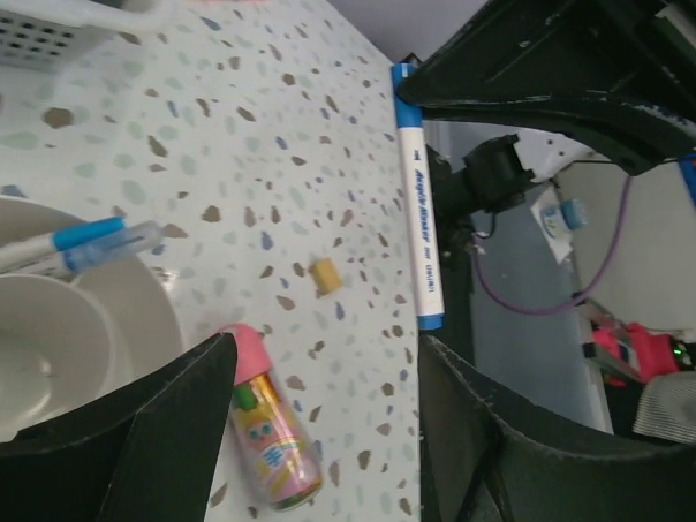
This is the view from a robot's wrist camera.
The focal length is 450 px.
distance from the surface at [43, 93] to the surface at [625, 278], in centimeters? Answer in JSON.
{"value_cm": 209.5}
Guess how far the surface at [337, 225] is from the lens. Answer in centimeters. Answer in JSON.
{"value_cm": 49.5}
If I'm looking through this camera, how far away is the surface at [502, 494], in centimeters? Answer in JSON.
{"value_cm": 6.9}
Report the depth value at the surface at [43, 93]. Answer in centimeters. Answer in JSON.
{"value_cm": 31.7}
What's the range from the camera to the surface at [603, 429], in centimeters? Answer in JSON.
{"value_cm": 83.0}
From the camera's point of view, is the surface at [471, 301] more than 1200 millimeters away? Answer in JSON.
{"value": false}
